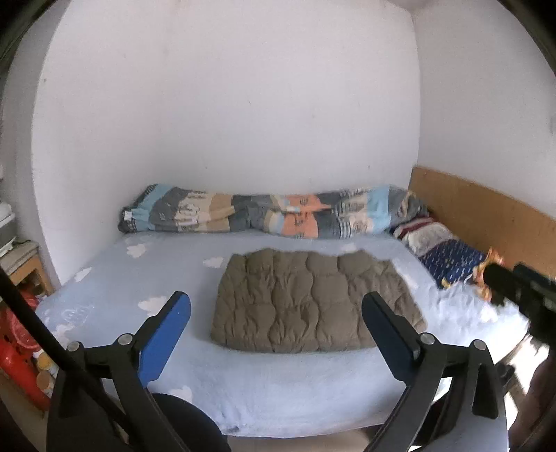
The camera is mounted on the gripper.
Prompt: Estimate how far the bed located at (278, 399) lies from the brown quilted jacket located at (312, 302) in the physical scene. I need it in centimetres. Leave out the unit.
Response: 23.8

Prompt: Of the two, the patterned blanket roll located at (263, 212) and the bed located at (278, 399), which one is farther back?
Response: patterned blanket roll

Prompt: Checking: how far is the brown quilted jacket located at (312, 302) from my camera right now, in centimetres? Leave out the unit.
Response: 47.2

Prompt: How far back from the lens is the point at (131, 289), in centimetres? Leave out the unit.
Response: 57.8

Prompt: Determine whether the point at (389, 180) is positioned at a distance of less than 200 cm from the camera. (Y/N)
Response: Y

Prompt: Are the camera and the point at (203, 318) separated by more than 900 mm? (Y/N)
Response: N

